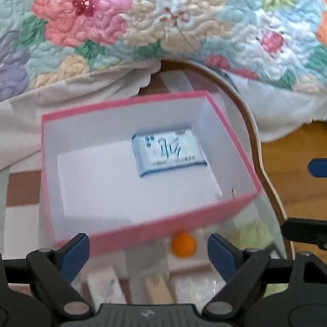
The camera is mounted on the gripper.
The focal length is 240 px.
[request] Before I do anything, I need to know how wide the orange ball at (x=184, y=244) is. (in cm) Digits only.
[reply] 3.8
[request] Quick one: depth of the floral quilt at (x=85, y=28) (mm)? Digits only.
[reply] 318
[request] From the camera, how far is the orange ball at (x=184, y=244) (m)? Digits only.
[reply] 0.333
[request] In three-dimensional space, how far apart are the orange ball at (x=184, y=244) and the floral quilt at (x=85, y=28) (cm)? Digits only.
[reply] 35.9
